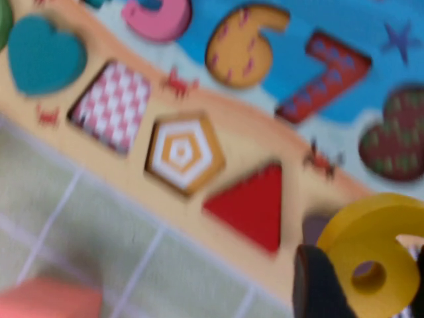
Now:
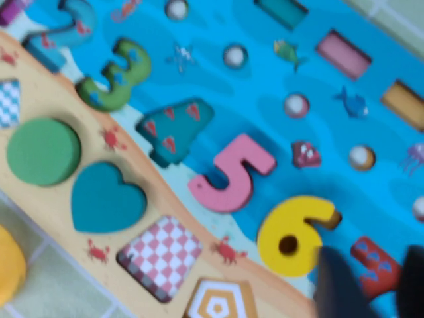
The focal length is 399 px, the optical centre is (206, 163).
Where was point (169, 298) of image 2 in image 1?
[129, 152]
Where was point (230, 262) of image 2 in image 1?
[183, 95]
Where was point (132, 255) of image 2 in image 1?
[84, 115]
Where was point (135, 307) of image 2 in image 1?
[97, 166]
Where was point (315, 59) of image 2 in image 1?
out of view
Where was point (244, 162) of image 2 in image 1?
out of view
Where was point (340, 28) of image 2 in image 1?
out of view
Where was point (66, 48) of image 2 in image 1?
out of view
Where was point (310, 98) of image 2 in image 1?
out of view
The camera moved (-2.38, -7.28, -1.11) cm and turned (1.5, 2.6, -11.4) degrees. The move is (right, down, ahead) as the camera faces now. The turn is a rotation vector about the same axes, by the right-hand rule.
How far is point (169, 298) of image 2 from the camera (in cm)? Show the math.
Same point in image 1: (129, 152)
Lens distortion: small
Corrected for the turn = (129, 152) rotated by (-1.5, -2.6, 11.4) degrees = (113, 145)
Parallax in y = 145 - 298 = -153 px
Pixels from centre = 145 - 163 = -18 px
Depth = (focal length × move down - pixels from centre × move ahead) / parallax = (399 × (-7.28) - (-18) × (-1.11)) / (-153) = (-2904.72 - 19.98) / (-153) = -2924.7 / (-153) = 19.1 cm
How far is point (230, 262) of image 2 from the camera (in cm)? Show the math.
Same point in image 1: (183, 95)
Lens distortion: small
Corrected for the turn = (183, 95) rotated by (-1.5, -2.6, 11.4) degrees = (178, 100)
Parallax in y = 100 - 262 = -162 px
Pixels from centre = 100 - 163 = -63 px
Depth = (focal length × move down - pixels from centre × move ahead) / parallax = (399 × (-7.28) - (-63) × (-1.11)) / (-162) = (-2904.72 - 69.93) / (-162) = -2974.65 / (-162) = 18.4 cm
